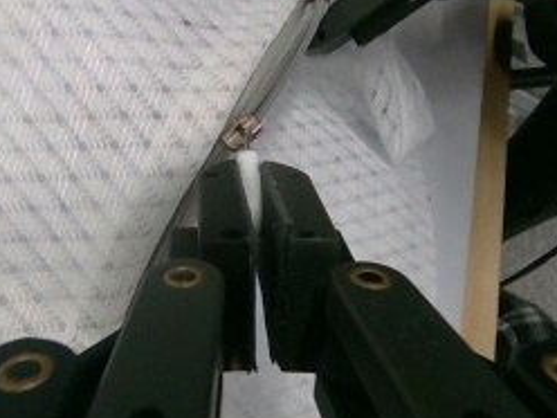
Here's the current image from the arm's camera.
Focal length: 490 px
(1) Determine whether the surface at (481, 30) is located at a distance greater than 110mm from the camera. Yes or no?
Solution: yes
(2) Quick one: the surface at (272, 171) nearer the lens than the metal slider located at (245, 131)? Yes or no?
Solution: yes
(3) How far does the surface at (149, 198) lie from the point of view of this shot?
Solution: around 137mm
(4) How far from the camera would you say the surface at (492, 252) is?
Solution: around 207mm
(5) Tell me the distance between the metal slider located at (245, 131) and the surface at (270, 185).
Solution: around 48mm
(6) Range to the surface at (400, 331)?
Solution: around 65mm
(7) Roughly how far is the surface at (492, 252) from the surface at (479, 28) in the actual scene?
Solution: around 121mm
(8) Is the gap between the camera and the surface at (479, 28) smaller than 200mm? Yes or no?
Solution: no
